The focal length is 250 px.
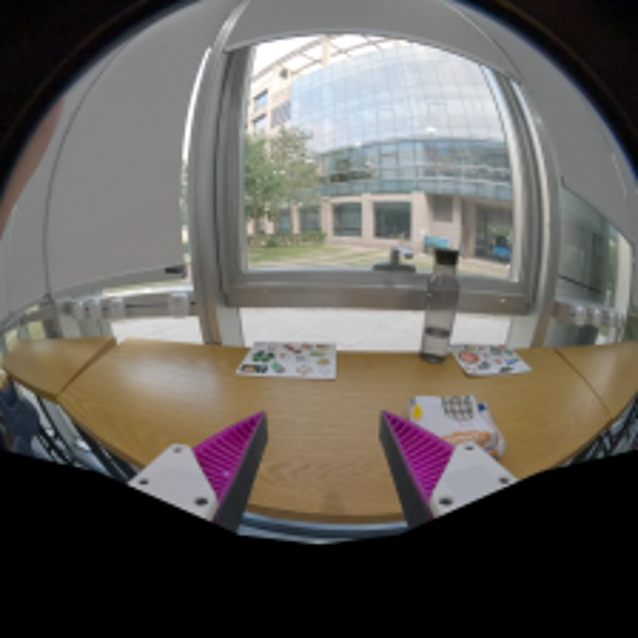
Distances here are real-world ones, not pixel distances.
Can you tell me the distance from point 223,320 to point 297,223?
0.385 metres

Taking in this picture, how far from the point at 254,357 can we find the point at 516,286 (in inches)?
34.58

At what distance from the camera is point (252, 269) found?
2.559 ft

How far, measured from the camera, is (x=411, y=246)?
0.701m

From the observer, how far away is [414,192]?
64.0 cm

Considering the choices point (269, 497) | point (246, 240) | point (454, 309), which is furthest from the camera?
point (246, 240)

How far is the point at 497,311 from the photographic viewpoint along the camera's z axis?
2.174 feet

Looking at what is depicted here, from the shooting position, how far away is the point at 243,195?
0.688 metres

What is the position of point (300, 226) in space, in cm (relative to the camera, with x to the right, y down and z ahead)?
(-5.8, -28.0, 72.4)

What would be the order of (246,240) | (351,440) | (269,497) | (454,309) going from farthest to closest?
(246,240) → (454,309) → (351,440) → (269,497)

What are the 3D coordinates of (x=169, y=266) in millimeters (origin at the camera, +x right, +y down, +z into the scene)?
(-452, -157, 642)

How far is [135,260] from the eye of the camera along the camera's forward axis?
0.632m

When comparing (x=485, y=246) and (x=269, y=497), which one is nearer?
(x=269, y=497)

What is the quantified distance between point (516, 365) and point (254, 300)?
824 mm

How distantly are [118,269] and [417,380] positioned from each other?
0.991 meters

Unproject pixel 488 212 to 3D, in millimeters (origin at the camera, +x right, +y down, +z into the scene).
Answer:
(554, -348, 619)

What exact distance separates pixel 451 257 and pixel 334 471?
50.7 centimetres

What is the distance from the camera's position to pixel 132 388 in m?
0.497

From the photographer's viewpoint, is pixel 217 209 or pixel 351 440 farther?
pixel 217 209

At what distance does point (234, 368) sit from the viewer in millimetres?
614

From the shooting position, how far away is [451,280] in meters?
0.531

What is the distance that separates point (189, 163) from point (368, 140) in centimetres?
53.6

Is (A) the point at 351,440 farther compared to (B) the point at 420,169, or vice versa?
(B) the point at 420,169
